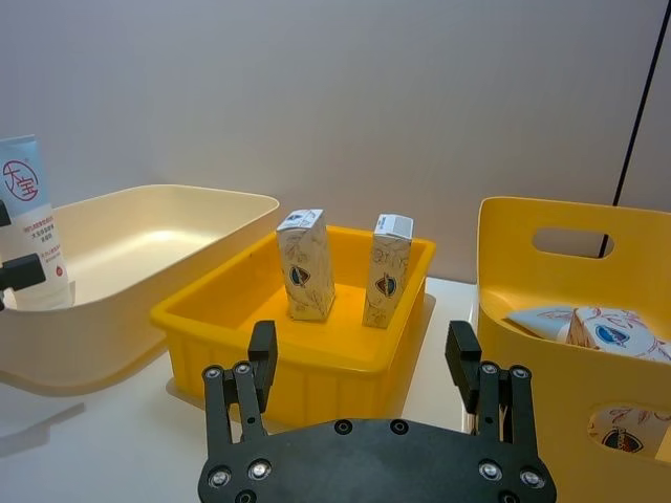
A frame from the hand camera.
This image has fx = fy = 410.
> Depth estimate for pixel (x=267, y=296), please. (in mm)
About 457mm from the camera.
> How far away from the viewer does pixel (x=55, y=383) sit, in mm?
Somewhere near 316mm.
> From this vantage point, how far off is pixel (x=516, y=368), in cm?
Estimated at 15.0cm.
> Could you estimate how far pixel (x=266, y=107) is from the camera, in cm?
The camera is 53.6cm from pixel (x=266, y=107).
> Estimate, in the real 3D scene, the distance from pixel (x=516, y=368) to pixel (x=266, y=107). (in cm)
Just about 47.6cm.
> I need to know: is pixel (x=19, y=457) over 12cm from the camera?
Yes.
